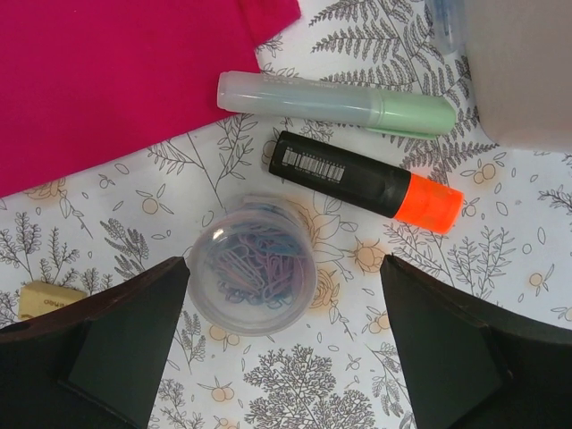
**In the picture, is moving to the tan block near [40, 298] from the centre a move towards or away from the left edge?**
towards

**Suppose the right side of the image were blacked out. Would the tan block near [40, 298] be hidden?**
no

